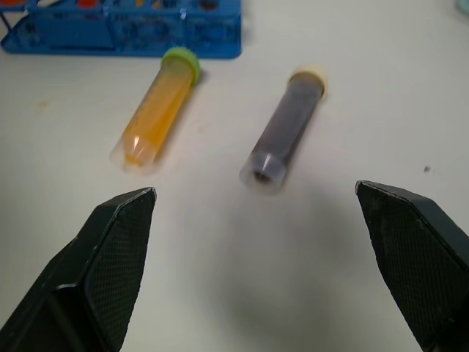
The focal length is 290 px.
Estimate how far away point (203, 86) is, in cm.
27.3
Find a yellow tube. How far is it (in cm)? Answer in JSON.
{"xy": [155, 108], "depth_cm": 22.3}
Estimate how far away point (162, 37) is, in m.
0.283
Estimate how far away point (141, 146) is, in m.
0.206
